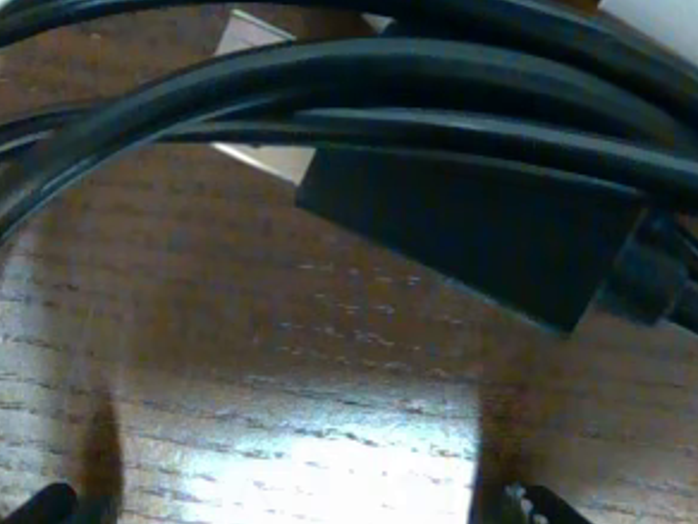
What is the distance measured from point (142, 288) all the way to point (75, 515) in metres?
0.027

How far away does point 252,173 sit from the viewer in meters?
0.084

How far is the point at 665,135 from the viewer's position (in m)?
0.070

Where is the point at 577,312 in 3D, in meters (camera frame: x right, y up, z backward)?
(0.020, -0.004, -0.069)

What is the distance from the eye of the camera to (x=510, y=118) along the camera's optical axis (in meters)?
0.067

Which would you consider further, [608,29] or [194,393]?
[194,393]

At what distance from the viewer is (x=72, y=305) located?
89 mm

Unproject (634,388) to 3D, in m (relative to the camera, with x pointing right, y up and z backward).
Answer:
(0.033, -0.015, -0.093)

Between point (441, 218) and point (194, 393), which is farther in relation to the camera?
point (194, 393)

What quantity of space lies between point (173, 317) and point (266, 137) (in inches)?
1.17

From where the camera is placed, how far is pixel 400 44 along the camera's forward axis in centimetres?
6.6

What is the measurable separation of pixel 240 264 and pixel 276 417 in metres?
0.020

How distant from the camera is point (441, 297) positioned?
0.089 meters

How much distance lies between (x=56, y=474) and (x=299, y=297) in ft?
0.130

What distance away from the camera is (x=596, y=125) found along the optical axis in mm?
69

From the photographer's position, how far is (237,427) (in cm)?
9.4

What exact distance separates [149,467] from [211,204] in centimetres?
3.5

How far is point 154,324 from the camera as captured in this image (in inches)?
3.54

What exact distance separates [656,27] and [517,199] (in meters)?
0.022

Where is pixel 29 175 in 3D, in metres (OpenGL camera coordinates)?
(-0.030, 0.008, -0.072)
